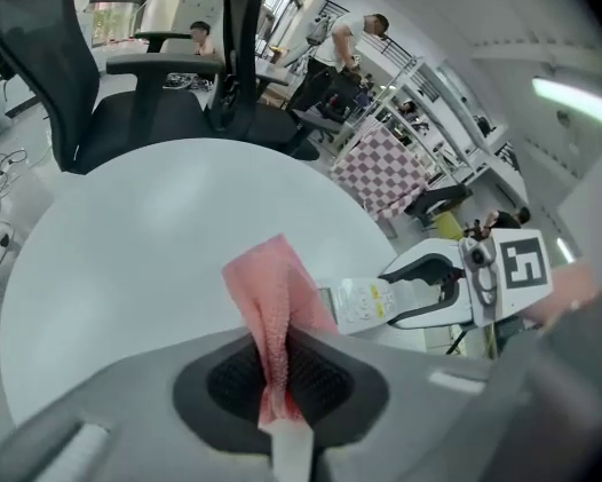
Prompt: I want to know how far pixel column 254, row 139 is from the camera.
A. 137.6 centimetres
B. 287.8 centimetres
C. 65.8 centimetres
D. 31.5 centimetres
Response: C

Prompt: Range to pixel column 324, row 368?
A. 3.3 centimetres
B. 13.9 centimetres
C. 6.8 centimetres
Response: C

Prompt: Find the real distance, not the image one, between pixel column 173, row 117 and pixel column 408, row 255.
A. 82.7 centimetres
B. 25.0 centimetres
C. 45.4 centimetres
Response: A

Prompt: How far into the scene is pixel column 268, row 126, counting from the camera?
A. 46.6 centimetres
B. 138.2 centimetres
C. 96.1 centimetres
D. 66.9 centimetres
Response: D

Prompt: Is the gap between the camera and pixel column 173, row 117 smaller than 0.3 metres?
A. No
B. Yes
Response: A

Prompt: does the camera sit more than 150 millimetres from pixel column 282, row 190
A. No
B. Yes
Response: B

